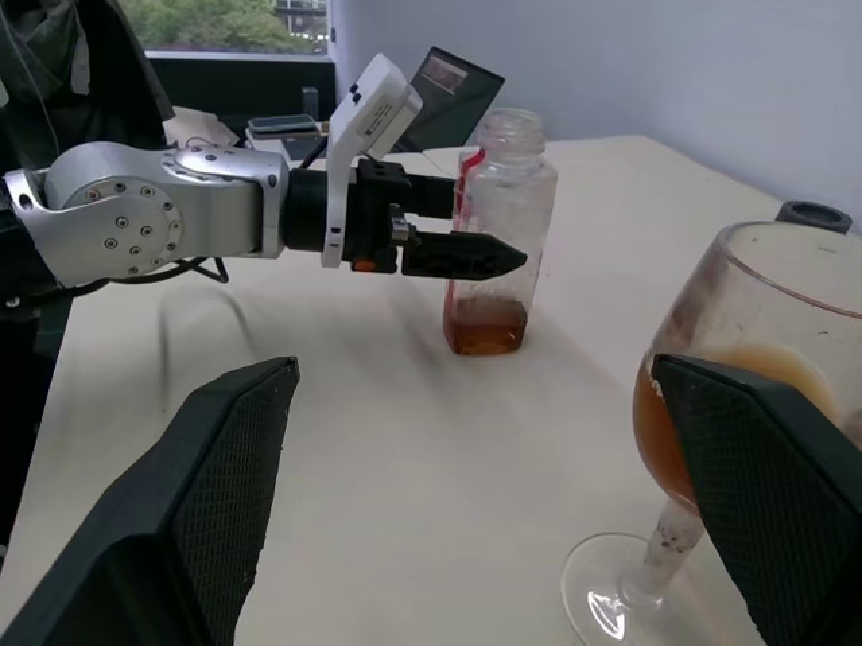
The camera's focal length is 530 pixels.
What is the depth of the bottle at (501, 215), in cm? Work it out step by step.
Actual size ≈ 16.5 cm
Endpoints: (478, 355), (519, 109)
Apparent size = √((519 - 478)² + (355 - 109)²) = 249 px
Depth = focal length · actual size / apparent size = 530 · 16.5 / 249 = 35.1 cm
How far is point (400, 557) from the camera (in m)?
0.249
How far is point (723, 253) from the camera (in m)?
0.149
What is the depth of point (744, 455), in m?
0.076
